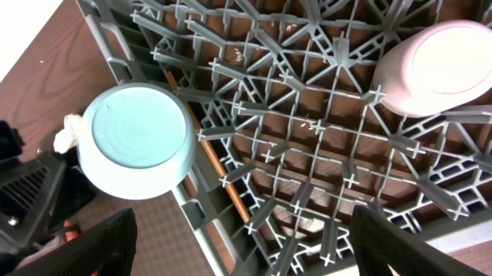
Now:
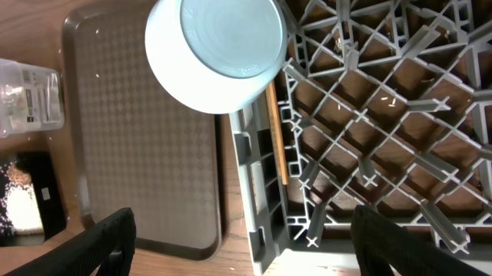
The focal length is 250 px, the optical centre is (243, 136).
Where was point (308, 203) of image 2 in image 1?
[280, 238]
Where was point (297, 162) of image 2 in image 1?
[256, 204]
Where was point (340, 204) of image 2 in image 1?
[310, 227]
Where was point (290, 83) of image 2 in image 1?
[224, 140]
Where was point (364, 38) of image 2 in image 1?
[263, 86]
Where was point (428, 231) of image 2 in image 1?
hidden
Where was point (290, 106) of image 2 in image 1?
[232, 159]
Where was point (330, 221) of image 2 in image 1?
[304, 247]
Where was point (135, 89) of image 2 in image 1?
hidden
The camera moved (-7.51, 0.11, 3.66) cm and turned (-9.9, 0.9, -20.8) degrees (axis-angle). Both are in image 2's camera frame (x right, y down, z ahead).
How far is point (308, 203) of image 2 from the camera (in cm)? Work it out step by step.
Same point in image 1: (280, 238)
Lens distortion: small
With the camera's turn undone = (280, 238) rotated by (9.9, -0.9, 20.8) degrees = (245, 197)
Shift in x = 245 - 308 = -63 px
Pixels from centre = 245 - 243 = 2 px
Depth = (focal length * move right - pixels from centre * move ahead) / shift = (250 * (-7.51) - 2 * 3.66) / (-63) = (-1877.5 - 7.32) / (-63) = -1884.82 / (-63) = 29.9 cm
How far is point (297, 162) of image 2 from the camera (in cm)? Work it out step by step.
Same point in image 1: (256, 204)
Lens distortion: small
With the camera's turn undone = (256, 204) rotated by (9.9, -0.9, 20.8) degrees = (235, 160)
Shift in x = 235 - 297 = -62 px
Pixels from centre = 235 - 243 = -8 px
Depth = (focal length * move right - pixels from centre * move ahead) / shift = (250 * (-7.51) - (-8) * 3.66) / (-62) = (-1877.5 - (-29.28)) / (-62) = -1848.22 / (-62) = 29.8 cm
